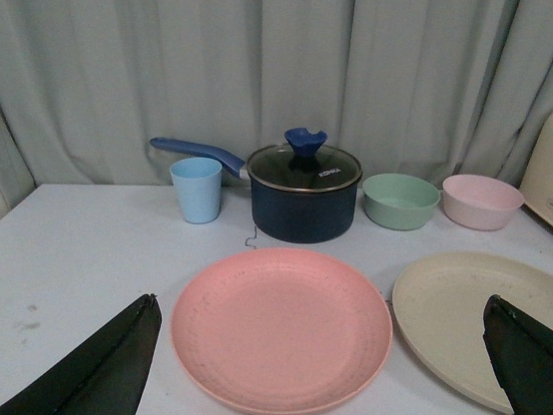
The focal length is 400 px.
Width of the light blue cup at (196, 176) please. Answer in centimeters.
6.4
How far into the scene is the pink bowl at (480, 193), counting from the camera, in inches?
26.6
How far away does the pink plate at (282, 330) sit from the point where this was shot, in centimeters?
43.1
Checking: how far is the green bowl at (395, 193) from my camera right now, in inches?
26.6
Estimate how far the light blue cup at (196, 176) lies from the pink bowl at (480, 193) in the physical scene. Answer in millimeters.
476
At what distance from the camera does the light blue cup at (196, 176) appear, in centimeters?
62.1
